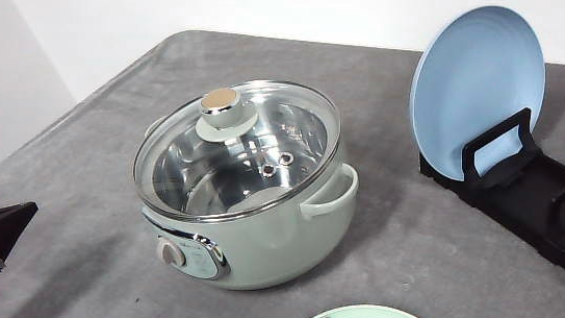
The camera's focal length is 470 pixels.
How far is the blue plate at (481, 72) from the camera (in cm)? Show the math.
Physical size: about 18.9 cm
Edge pixels: (414, 132), (537, 41)
Size in the image = sqrt((537 - 414)^2 + (132 - 41)^2) = 153 px
Depth = focal length * physical size / size in the image = 470 * 18.9 / 153 = 58.1 cm
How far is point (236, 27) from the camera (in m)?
1.046
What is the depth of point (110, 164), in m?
0.792
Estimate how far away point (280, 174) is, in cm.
62.4
